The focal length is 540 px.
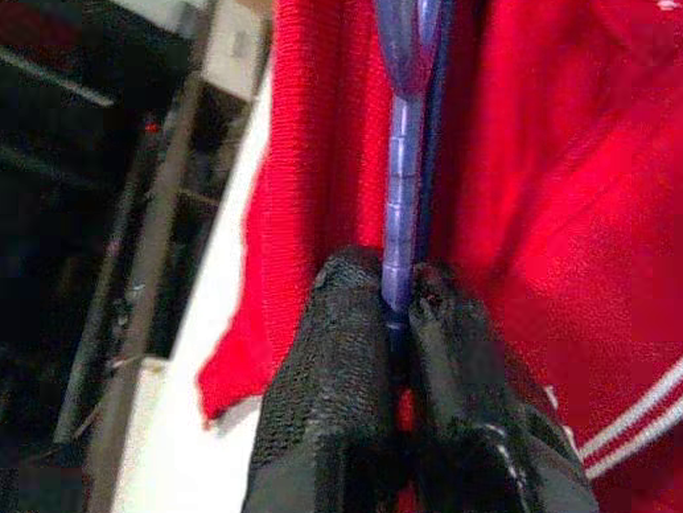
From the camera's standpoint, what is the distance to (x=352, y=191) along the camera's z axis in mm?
109

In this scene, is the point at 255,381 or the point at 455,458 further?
the point at 255,381

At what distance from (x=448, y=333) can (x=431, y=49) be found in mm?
37

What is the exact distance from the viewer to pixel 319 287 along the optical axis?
0.080 m

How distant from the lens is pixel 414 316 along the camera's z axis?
75mm

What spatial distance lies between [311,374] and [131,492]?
702 mm

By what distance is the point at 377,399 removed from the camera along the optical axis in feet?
0.201

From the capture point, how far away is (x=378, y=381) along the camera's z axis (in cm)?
6.3

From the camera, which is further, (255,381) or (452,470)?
(255,381)

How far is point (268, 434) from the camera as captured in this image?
61mm

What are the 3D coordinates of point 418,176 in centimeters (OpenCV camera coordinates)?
(1.1, -1.1, 7.5)

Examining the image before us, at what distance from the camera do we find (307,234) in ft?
0.344

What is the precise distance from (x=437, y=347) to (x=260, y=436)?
0.079 feet

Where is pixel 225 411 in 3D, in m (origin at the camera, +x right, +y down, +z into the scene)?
(-0.107, 0.143, 0.494)

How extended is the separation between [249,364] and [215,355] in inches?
2.33

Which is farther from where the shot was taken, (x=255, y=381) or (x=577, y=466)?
(x=255, y=381)

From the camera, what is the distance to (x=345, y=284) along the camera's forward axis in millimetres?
79
